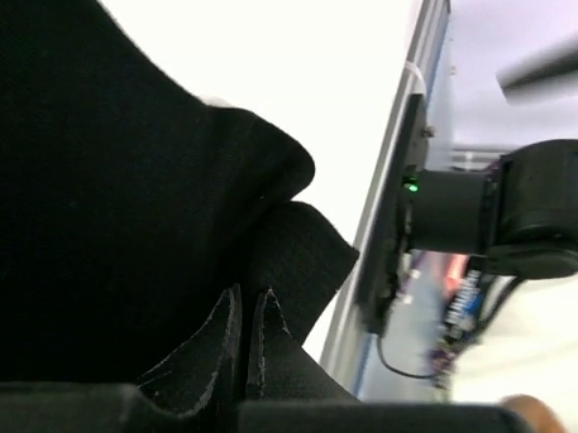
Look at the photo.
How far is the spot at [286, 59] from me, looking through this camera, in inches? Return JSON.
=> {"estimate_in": 8.1}
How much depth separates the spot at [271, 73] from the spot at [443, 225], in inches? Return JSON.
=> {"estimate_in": 6.6}
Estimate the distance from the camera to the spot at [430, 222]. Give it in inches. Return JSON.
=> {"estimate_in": 14.4}
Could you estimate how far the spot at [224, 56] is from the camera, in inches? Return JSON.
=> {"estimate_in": 6.4}
